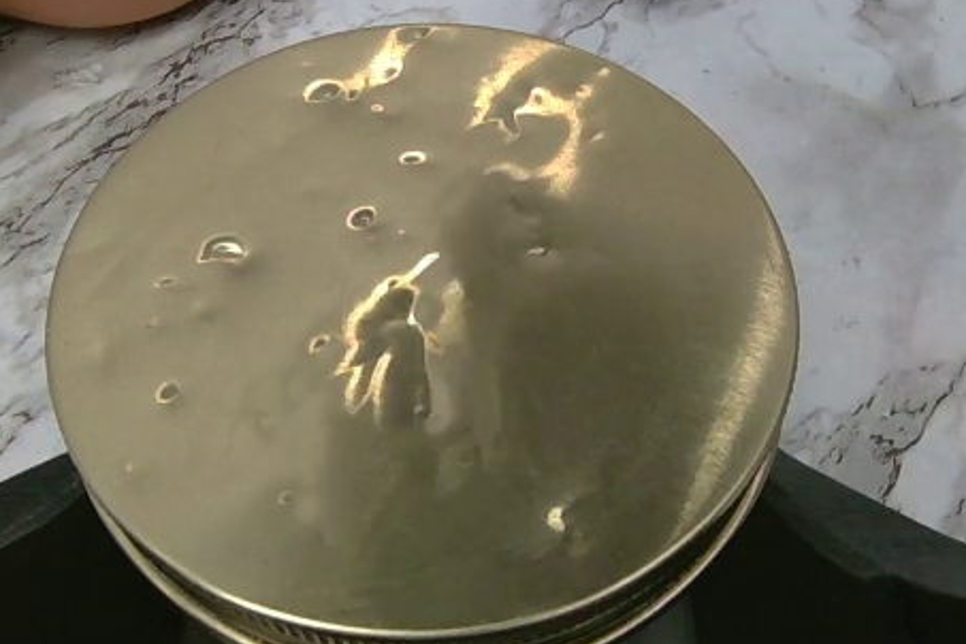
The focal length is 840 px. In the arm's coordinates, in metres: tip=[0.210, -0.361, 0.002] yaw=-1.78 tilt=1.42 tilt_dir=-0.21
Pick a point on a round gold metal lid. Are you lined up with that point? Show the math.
Round gold metal lid: at (423, 316)
Spot straight below the gripper: (442, 410)
Gap right in the picture ≈ -0.001 m
Gap up in the picture ≈ -0.016 m (measured parallel to the ground, though from here the point appears above the landing spot)
Picture right, in the arm's axes = (cos(yaw), sin(yaw)) = (cos(-1.78), sin(-1.78)) = (-0.208, -0.978)
Picture up, in the arm's axes = (-sin(yaw), cos(yaw)) = (0.978, -0.208)
Move = gap right · picture right + gap up · picture up = -0.001 · (-0.208, -0.978) + (-0.016) · (0.978, -0.208) = (-0.015, 0.004) m
Goal = tip + move = (0.210, -0.361) + (-0.015, 0.004) = (0.195, -0.357) m
Length of the move = √((-0.015)² + 0.004²) = 0.016 m
Lined up (within 0.02 m)? 0.016 < 0.02, so yes
